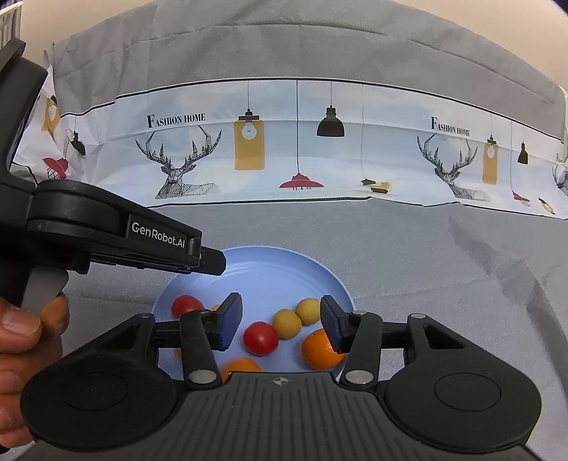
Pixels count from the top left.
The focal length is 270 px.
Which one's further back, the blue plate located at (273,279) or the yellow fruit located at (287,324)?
The blue plate.

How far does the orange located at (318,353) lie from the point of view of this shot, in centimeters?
I'd estimate 20.1 cm.

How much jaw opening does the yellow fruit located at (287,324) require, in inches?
Roughly 1.0 in.

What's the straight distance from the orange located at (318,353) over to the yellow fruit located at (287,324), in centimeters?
4.5 cm or so.

